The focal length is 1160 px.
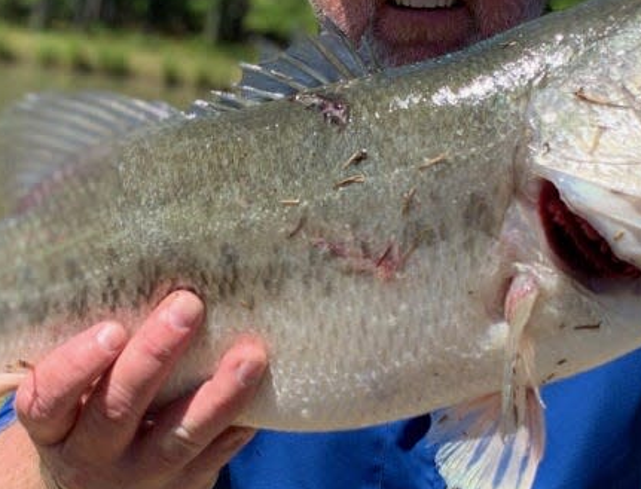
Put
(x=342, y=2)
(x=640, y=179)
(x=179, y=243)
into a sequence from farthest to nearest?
1. (x=342, y=2)
2. (x=179, y=243)
3. (x=640, y=179)

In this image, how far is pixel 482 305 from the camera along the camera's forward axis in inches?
68.5

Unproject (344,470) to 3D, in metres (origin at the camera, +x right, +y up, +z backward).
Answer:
(0.04, -0.40, -2.08)

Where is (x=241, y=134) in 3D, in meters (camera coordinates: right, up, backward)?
(-0.13, 0.19, -1.97)

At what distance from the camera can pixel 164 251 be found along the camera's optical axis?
6.41 ft

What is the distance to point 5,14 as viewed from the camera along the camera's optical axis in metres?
51.5

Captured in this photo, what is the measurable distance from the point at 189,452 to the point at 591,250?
0.70 meters

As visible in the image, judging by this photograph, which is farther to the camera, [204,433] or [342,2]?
[342,2]

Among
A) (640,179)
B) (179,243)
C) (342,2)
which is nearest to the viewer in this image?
(640,179)

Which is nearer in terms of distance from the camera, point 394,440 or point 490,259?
point 490,259

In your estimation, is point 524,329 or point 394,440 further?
point 394,440

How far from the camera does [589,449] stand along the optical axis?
2015 mm

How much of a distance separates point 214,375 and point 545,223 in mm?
562

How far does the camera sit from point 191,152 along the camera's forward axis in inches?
78.7

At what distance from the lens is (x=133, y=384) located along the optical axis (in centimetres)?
180

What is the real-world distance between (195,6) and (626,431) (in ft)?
160

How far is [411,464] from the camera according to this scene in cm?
207

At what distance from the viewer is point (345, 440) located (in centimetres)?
212

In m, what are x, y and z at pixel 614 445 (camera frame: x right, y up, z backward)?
(0.52, -0.35, -2.03)

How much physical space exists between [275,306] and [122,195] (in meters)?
0.38

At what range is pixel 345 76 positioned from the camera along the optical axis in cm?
195

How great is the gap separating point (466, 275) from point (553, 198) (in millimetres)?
177

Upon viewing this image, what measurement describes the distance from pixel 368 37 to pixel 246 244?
69cm
